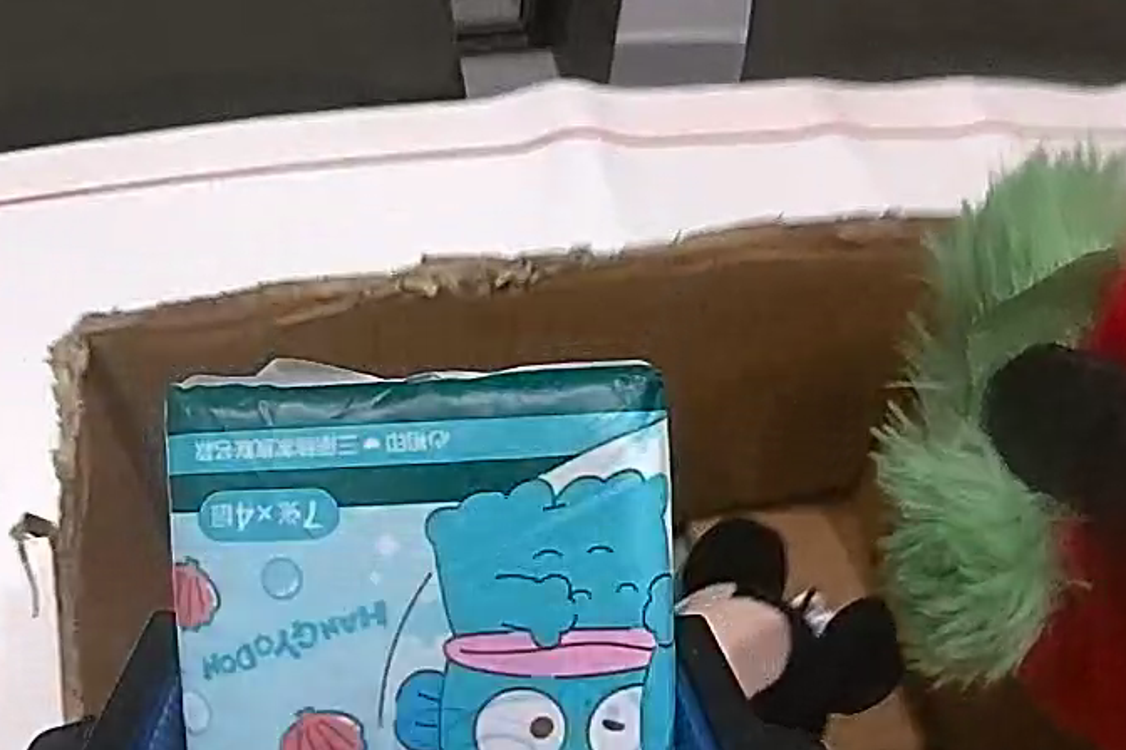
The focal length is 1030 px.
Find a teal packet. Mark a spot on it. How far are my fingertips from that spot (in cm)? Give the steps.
Where the fingertips would meet: at (423, 647), depth ≈ 13.1 cm
Teal packet: at (423, 581), depth ≈ 9.8 cm
Ahead = object depth - fingertip depth = 9.8 - 13.1 = -3.3 cm
Right of the fingertips ≈ 0.0 cm
Down from the fingertips ≈ -1.5 cm
Total distance = sqrt(ahead^2 + right^2 + down^2) = sqrt((-3.3)^2 + 0.0^2 + (-1.5)^2) = 3.6 cm
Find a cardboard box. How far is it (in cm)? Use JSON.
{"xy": [768, 332], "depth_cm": 24.5}
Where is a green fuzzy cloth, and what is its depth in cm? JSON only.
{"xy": [1019, 272], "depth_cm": 11.2}
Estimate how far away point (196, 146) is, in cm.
44.4
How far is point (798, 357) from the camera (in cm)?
25.7
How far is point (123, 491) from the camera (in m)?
0.22
